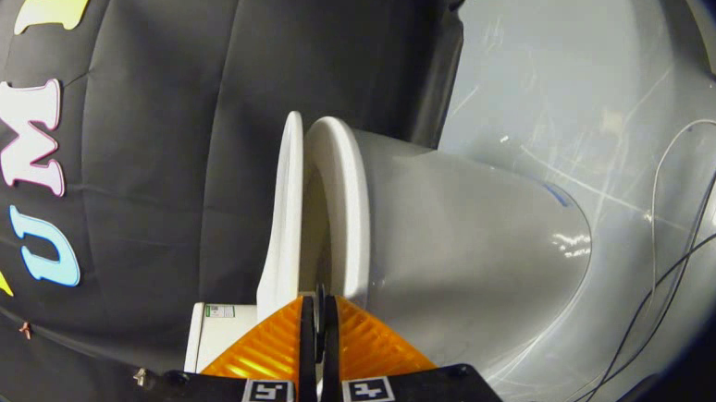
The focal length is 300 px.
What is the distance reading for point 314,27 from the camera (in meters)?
0.577

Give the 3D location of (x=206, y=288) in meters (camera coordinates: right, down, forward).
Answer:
(-0.430, 0.307, 0.776)

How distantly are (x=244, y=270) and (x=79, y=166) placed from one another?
1.848ft

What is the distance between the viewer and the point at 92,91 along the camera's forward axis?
18.09 inches

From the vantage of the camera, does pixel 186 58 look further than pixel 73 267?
No

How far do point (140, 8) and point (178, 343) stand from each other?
1.201 metres

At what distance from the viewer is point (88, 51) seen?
40.9 cm

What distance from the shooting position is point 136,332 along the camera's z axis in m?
0.771

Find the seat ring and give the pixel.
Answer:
(340,199)

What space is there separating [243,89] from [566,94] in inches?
25.69

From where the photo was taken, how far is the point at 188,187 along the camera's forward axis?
0.643m

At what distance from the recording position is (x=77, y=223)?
0.571 m

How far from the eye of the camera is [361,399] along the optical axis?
0.064m

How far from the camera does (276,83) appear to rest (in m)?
0.609

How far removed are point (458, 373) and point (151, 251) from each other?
2.783 ft

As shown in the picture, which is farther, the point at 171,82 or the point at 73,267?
the point at 73,267

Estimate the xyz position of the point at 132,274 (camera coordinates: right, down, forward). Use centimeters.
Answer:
(-64.3, 27.2, 68.5)

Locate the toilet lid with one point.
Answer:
[285,217]
